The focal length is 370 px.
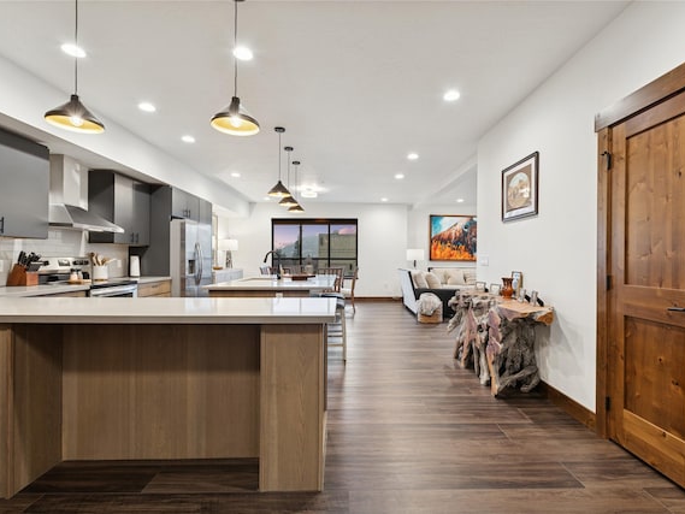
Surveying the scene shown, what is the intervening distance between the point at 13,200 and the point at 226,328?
2.79 metres

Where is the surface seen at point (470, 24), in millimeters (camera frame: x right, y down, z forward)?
(832, -1510, 2347)

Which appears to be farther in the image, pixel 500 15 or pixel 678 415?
pixel 500 15

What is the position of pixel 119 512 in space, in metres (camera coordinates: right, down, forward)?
(-1.02, 1.17, 1.71)

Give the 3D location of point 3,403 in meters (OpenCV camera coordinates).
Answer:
(-1.61, 0.70, 1.78)

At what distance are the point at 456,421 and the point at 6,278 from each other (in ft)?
14.6

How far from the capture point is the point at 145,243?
5580 mm

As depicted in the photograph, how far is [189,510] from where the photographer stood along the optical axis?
1711mm

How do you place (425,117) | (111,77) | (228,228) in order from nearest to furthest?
1. (111,77)
2. (425,117)
3. (228,228)

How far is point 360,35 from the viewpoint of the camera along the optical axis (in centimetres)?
250

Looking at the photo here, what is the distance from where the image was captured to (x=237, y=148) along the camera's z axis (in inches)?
206

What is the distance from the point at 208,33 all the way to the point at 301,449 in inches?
106

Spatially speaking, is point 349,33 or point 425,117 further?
point 425,117

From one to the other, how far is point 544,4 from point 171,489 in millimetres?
3392

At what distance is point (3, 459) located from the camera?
1792mm

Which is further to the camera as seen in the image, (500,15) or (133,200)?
(133,200)

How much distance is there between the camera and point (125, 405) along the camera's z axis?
6.78 ft

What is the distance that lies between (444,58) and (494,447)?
274 cm

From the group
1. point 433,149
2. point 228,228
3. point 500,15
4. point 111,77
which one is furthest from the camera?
point 228,228

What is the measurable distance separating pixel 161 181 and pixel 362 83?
11.9 ft

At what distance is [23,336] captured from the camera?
6.03 ft

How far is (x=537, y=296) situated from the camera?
3132 millimetres

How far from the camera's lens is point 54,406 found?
202 centimetres
